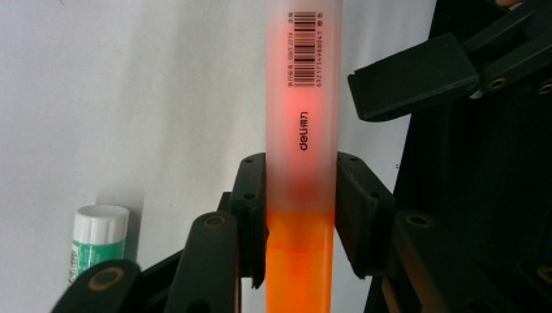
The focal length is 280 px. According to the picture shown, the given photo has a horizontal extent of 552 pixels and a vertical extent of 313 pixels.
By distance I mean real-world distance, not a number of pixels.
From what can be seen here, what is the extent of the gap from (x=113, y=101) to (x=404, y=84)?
14.9cm

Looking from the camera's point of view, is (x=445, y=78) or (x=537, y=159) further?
(x=537, y=159)

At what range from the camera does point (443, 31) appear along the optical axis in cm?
18.8

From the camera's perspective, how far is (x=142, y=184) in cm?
16.5

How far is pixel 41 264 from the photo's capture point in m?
0.160

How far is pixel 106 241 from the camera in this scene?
0.470ft

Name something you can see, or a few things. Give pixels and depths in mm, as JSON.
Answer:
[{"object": "glue stick", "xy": [98, 238], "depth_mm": 141}, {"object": "highlighter", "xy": [302, 131], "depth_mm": 77}]

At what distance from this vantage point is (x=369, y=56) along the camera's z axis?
18.1 centimetres

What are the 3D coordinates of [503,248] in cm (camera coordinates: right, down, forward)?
(17.3, 7.0, 21.3)

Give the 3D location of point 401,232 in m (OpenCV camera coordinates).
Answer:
(0.028, 0.017, 0.062)

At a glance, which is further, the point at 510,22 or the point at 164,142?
the point at 164,142

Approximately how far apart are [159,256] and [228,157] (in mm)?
73

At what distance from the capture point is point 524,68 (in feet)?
0.282

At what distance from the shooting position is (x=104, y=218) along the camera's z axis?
0.142 m

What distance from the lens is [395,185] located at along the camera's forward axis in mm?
194

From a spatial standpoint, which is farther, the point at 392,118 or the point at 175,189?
the point at 175,189

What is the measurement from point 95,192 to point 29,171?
35mm
